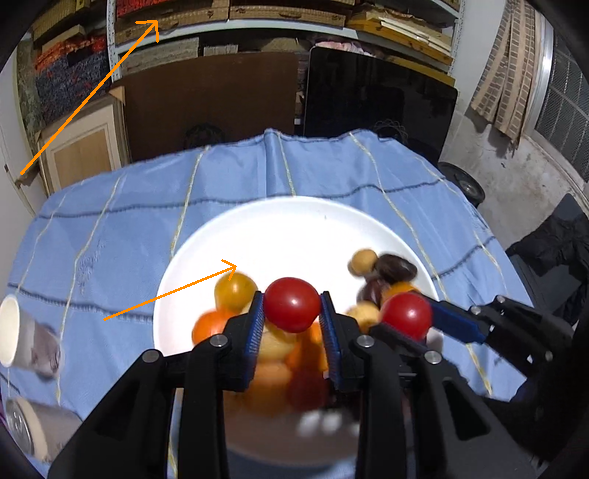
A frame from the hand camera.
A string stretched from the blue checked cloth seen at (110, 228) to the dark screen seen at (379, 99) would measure 1196 millimeters.
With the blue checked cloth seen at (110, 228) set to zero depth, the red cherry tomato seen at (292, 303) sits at -143 millimeters.
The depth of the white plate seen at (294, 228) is 252 millimeters.
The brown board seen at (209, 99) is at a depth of 831 millimeters.
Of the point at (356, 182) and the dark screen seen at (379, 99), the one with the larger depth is the dark screen seen at (379, 99).
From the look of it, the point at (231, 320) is 98 millimeters from the camera.
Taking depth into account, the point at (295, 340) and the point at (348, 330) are 67 millimeters apart.
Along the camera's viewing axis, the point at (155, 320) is 150 millimeters out.
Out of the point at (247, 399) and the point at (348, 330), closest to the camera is the point at (348, 330).
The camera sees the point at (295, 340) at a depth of 145 millimeters.
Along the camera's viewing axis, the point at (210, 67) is 729 millimeters out.
